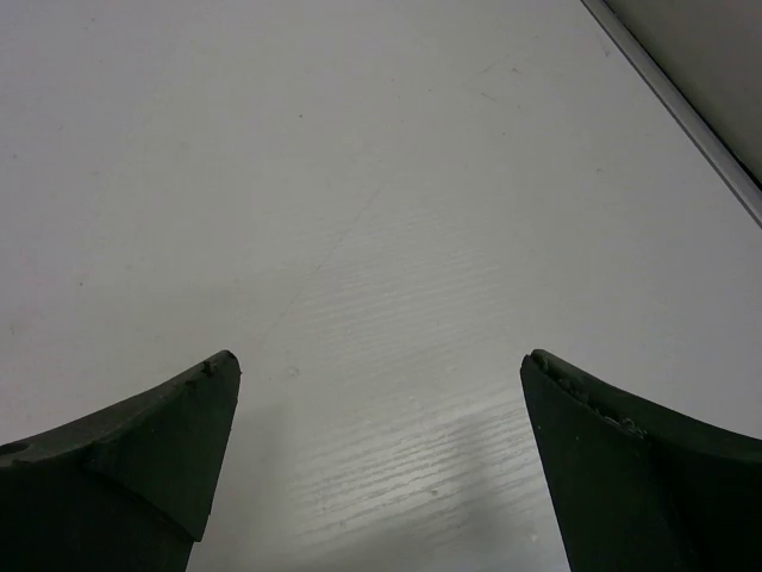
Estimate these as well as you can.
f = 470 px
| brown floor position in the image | Not in this picture. |
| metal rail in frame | Yes. |
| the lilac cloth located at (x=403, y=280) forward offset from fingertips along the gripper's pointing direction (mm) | Lilac cloth not visible. |
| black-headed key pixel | Not visible. |
